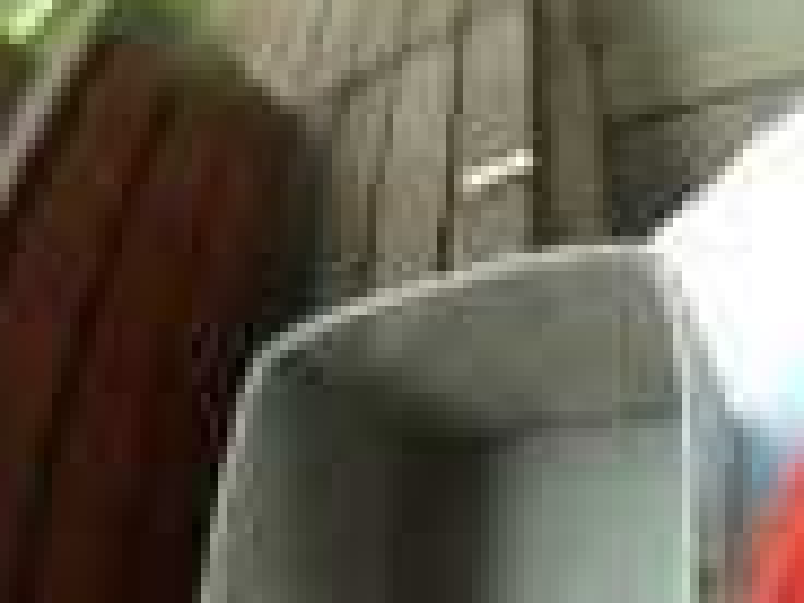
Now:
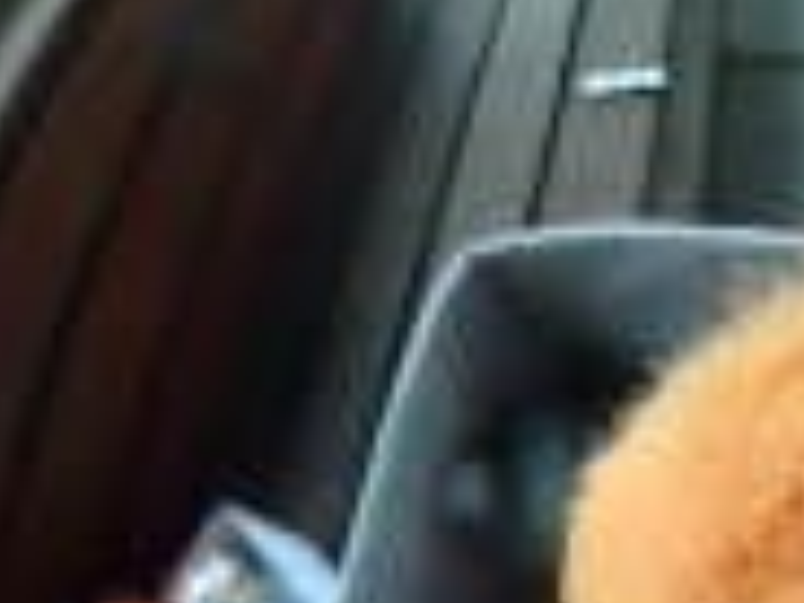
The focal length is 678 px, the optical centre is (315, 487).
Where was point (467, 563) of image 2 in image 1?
out of view
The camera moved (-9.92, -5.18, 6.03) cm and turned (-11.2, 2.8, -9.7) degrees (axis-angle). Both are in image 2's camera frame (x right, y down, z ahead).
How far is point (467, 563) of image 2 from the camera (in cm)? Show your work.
Same point in image 1: out of view, so can't triangulate
Estimated depth ≈ 37.2 cm
